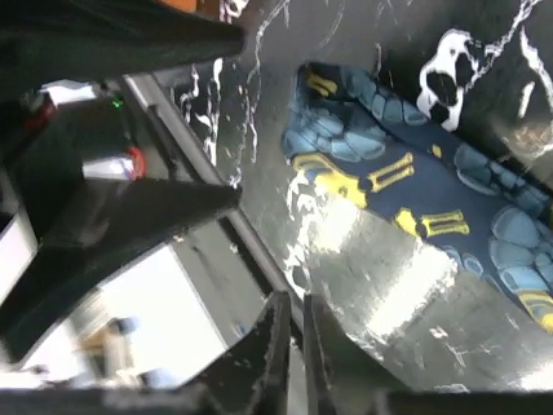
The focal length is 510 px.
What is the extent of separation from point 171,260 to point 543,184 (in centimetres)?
42.9

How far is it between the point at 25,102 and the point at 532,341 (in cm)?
22.3

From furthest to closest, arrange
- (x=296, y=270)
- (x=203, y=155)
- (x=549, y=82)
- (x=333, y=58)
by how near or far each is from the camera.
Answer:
(x=203, y=155) > (x=296, y=270) > (x=333, y=58) > (x=549, y=82)

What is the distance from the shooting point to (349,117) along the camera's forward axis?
0.627 ft

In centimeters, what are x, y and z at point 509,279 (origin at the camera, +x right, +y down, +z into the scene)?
(7.8, 2.4, 16.4)

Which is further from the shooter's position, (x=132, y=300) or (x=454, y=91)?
(x=132, y=300)

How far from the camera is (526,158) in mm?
172

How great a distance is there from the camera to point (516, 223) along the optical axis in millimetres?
164

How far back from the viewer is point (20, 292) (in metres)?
0.20

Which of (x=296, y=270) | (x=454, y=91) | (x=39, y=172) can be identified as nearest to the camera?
(x=454, y=91)

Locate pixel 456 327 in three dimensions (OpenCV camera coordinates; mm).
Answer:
(81, 54, 220)

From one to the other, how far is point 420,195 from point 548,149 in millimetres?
45

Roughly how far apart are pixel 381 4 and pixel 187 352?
0.47 m

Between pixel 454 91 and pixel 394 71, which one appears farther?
pixel 394 71

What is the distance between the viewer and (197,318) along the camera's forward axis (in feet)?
1.71

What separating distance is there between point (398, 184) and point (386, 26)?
7.0 cm

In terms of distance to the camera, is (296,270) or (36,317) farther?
(296,270)

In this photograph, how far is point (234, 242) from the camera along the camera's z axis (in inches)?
15.58

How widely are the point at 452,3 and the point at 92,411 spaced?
188mm

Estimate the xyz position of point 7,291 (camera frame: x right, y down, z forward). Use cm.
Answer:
(-10.5, 3.3, 20.0)

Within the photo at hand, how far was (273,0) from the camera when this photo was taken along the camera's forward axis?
0.901 feet

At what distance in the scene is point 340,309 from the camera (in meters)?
0.30

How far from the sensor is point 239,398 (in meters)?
0.07
